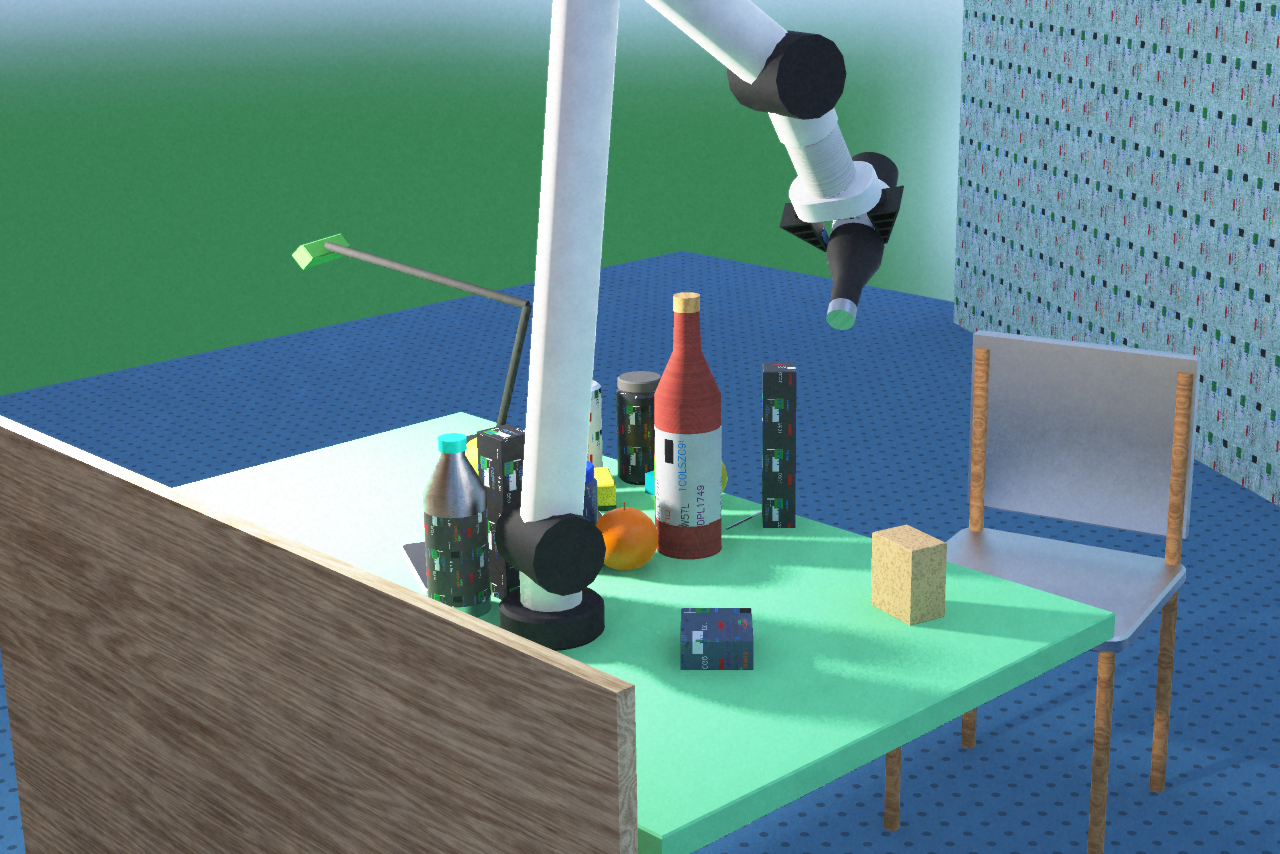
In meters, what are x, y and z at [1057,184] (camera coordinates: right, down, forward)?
(1.375, -0.799, 6.236)

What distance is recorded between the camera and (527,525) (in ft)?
6.283

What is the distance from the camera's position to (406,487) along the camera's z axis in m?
2.434

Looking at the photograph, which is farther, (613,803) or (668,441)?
(668,441)

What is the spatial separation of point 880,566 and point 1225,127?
11.893 feet

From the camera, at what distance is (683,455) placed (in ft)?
6.997

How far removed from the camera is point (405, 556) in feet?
7.136

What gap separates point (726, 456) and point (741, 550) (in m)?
3.438

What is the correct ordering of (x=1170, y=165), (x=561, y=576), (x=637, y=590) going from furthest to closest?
(x=1170, y=165)
(x=637, y=590)
(x=561, y=576)

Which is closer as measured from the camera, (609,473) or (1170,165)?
(609,473)

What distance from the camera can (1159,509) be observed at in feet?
11.328

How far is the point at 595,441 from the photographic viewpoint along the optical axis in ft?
7.869

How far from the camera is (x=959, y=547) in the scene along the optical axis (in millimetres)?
3560

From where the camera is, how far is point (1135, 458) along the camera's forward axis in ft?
11.323

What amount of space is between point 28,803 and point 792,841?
1.511 meters

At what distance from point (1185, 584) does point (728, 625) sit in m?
2.968

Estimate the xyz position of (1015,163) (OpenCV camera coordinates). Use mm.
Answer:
(1295, -909, 6532)

